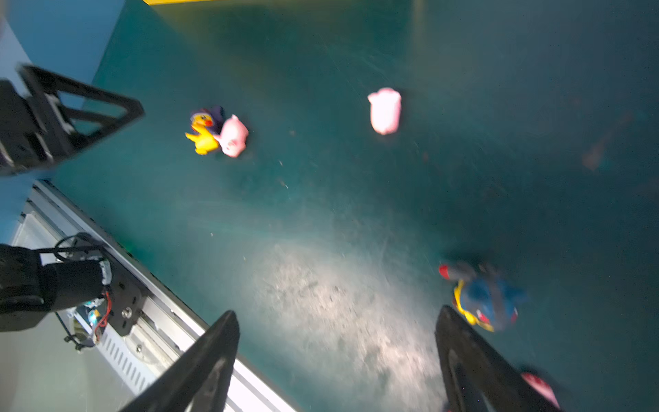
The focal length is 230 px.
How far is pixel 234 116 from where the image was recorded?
0.311 m

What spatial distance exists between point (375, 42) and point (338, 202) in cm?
19.0

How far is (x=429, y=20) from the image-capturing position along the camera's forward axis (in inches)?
10.52

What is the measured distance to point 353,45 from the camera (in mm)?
295

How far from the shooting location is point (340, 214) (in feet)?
0.881

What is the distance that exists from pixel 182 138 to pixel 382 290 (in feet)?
1.200

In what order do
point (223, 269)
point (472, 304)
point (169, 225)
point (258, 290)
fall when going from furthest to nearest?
point (169, 225)
point (223, 269)
point (258, 290)
point (472, 304)

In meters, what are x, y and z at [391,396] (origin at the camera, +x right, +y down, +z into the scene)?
(0.059, 0.190, 0.226)

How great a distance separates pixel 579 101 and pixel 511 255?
14.6 centimetres

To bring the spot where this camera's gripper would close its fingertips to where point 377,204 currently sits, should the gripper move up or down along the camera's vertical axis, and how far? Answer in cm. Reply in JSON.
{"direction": "up", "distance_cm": 3.5}

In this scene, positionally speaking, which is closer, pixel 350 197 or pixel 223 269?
pixel 350 197

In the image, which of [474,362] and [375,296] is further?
[375,296]

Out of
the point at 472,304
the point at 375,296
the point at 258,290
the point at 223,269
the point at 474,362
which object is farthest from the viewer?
the point at 223,269

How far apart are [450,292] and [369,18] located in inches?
12.28

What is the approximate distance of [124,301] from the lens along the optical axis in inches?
13.38

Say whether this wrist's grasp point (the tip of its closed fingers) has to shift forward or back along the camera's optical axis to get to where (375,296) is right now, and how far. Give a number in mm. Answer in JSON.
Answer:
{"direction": "forward", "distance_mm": 149}

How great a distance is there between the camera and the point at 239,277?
0.300 m

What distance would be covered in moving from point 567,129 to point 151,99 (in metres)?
0.579

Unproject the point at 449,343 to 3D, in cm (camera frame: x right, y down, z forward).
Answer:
(4.3, 5.3, 8.5)

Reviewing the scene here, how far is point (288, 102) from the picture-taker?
0.315m

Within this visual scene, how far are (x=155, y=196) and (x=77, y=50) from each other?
354mm

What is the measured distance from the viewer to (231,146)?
31.0 cm

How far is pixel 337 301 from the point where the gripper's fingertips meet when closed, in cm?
17.4

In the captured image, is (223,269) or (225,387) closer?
(225,387)

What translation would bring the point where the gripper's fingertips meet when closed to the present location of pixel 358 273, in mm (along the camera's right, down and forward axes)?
(31, 35, 158)

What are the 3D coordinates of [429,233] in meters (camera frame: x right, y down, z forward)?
(0.101, 0.042, 0.236)

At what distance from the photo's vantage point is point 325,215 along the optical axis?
0.274m
